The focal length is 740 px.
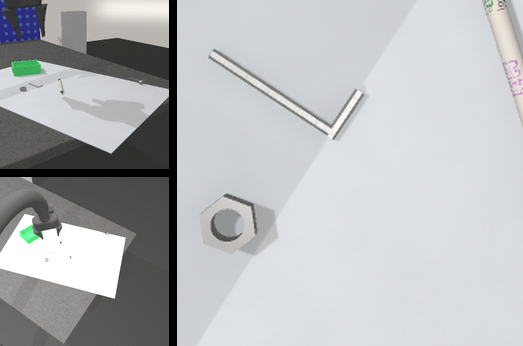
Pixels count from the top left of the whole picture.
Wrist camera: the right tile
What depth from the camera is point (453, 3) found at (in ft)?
0.959

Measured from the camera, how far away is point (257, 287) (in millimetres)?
301

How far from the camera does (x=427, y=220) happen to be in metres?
0.300

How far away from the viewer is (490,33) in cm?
29.4

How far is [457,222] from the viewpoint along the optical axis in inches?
11.85

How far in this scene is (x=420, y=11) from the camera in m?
0.292

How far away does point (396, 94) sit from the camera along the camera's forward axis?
295 mm
